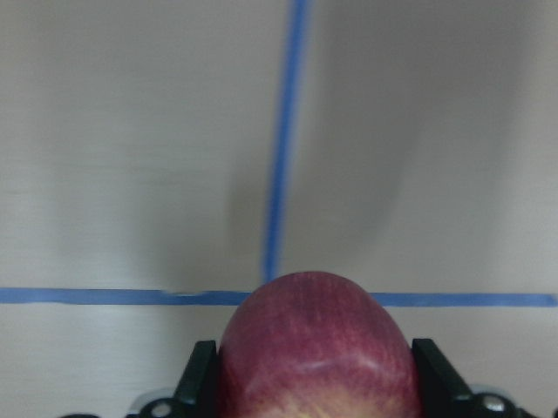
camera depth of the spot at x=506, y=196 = 26.9 cm
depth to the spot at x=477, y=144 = 25.8 cm
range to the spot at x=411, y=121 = 25.0 cm
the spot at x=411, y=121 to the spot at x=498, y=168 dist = 6.8 cm
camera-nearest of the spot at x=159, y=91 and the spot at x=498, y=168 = the spot at x=159, y=91
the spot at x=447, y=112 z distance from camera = 25.1 cm
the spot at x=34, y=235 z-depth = 23.8 cm
